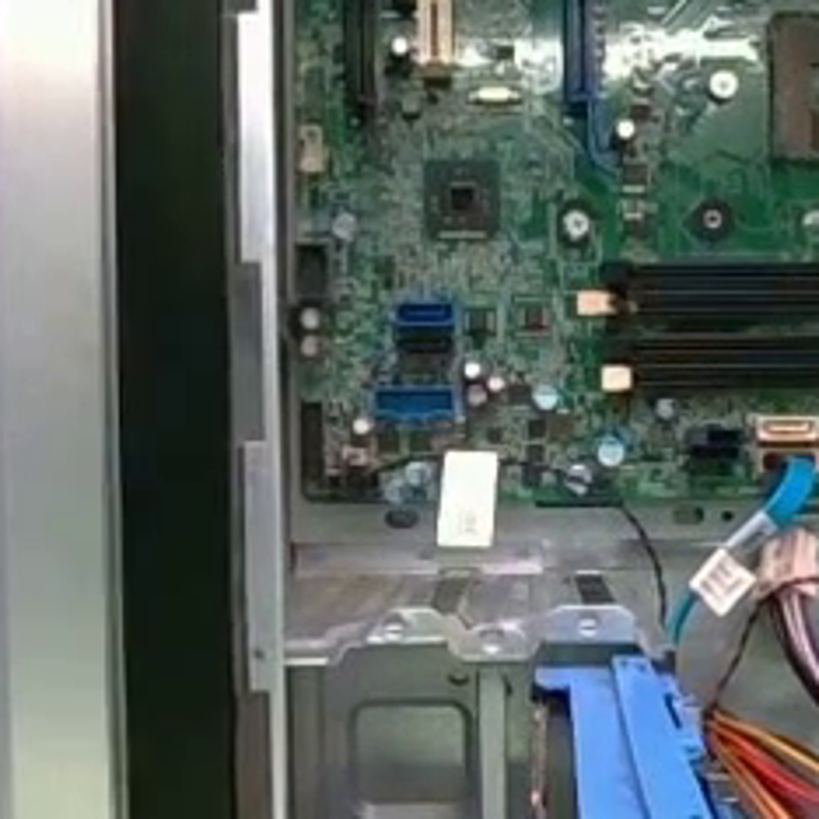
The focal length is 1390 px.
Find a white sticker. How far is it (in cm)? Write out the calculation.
Location: (467, 470)
Edges: (469, 453), (469, 547)
Size in the image = 547 − 453 = 94 px
Actual size ≈ 2.4 cm
Distance from the camera = focal length × actual size / size in the image = 1390 × 2.4 / 94 = 35.5 cm
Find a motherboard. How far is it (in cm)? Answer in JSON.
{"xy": [645, 232], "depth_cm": 39.3}
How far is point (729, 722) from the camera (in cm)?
36.8
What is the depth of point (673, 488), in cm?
39.8
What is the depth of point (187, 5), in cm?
23.8
